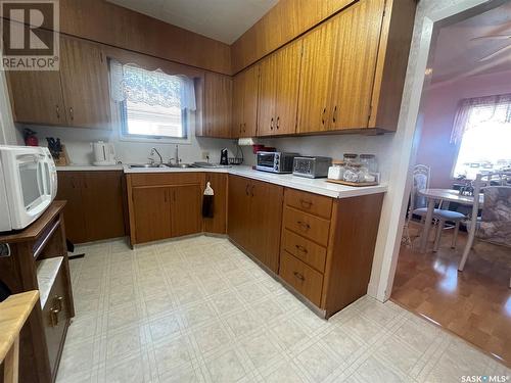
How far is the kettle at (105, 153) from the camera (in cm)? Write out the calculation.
Edge pixels: (102, 140), (102, 166)
True size ≈ 29.6 cm
Size in pixels = 166 − 140 = 26 px
Focal length ≈ 210 px
Depth = focal length × true size / size in pixels = 210 × 29.6 / 26 = 239.1 cm
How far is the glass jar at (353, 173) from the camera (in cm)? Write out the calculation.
Edge pixels: (343, 173), (364, 173)
True size ≈ 16.6 cm
Size in pixels = 364 − 343 = 21 px
Depth = focal length × true size / size in pixels = 210 × 16.6 / 21 = 166.0 cm
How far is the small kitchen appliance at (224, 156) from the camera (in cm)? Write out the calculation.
Edge pixels: (224, 148), (224, 165)
True size ≈ 25.6 cm
Size in pixels = 165 − 148 = 17 px
Depth = focal length × true size / size in pixels = 210 × 25.6 / 17 = 316.2 cm
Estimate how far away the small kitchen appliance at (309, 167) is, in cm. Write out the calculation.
Edge pixels: (293, 164), (331, 165)
True size ≈ 35.7 cm
Size in pixels = √((331 − 293)² + (165 − 164)²) = 38 px
Depth = focal length × true size / size in pixels = 210 × 35.7 / 38 = 197.3 cm
